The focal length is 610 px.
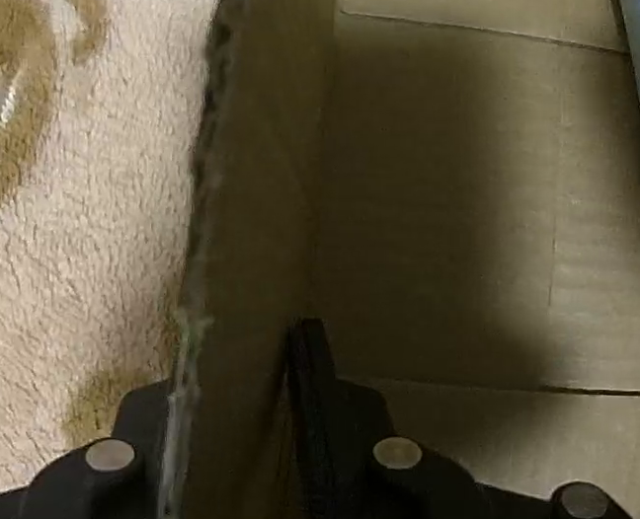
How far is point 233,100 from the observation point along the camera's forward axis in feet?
0.191

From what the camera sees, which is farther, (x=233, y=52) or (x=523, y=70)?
(x=523, y=70)

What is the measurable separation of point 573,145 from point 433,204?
44mm

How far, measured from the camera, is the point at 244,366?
3.20 inches

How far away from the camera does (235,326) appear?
0.241ft

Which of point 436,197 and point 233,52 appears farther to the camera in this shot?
point 436,197

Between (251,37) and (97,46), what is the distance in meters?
0.140

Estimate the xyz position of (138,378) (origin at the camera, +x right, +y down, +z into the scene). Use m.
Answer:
(-0.050, 0.034, 0.164)

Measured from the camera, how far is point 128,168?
0.170 metres

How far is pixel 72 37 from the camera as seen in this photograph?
17.8cm

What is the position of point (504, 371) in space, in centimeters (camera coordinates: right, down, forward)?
(4.9, 3.0, 15.6)

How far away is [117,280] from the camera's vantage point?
0.167 m

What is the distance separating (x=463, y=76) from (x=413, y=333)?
0.071 m

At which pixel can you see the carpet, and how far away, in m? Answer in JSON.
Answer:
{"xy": [23, 170], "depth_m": 0.175}

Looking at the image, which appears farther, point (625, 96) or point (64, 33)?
point (64, 33)

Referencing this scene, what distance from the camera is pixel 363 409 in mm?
94

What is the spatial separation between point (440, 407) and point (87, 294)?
0.337 feet

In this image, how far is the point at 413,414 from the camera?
156 mm
